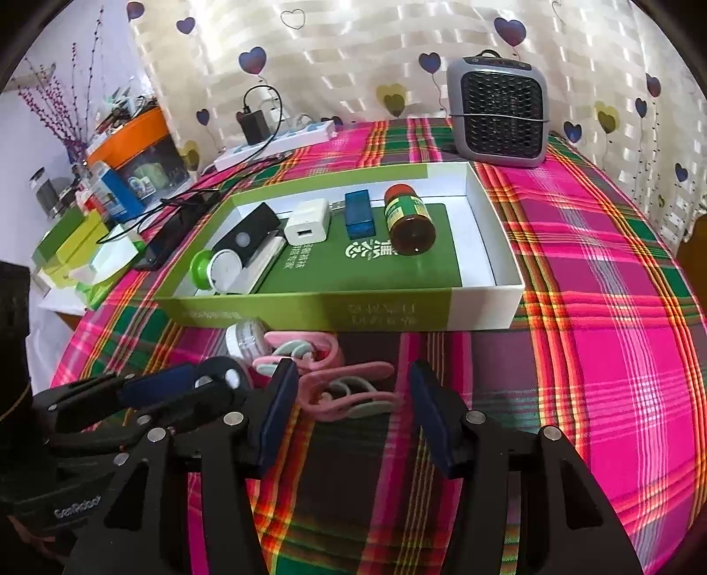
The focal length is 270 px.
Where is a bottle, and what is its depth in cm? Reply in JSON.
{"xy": [411, 228], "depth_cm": 16.9}
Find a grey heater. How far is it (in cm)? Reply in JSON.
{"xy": [499, 113], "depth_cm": 20.7}
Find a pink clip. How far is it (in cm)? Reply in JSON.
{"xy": [325, 410], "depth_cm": 11.3}
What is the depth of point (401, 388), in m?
0.129
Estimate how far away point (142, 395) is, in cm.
11.7
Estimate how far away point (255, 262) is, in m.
0.203
